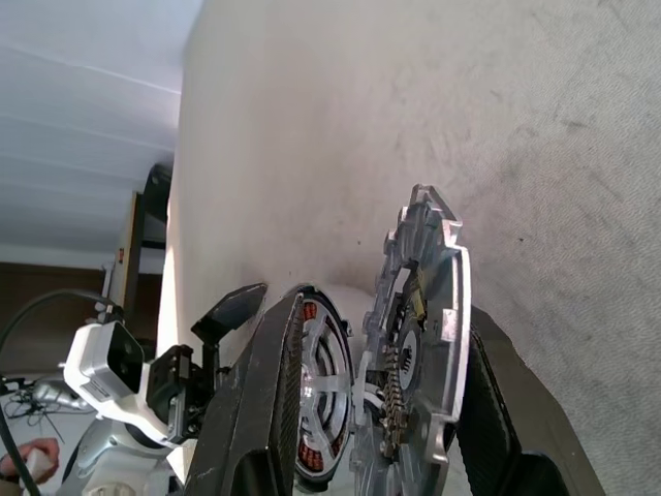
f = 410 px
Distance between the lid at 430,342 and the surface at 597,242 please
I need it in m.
It comes to 0.073 m.
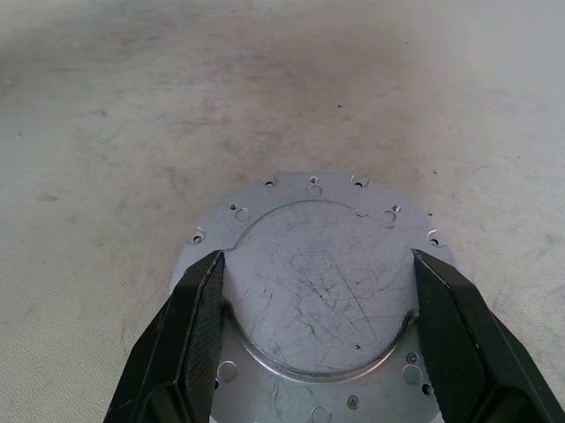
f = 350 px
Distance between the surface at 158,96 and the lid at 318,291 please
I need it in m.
It comes to 0.157 m.
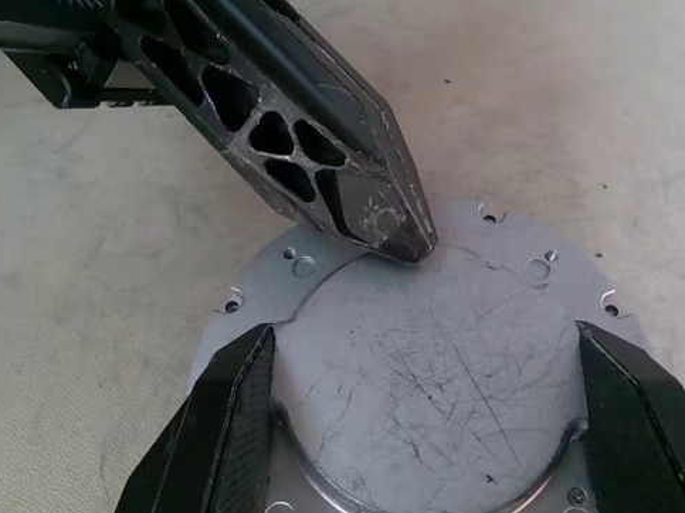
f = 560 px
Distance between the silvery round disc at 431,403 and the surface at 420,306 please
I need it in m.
It comes to 0.019 m.
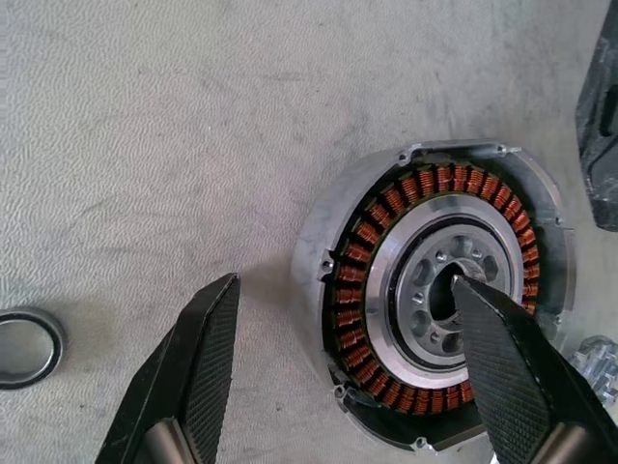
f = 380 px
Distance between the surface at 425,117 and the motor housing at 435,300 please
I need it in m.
It comes to 0.065 m.
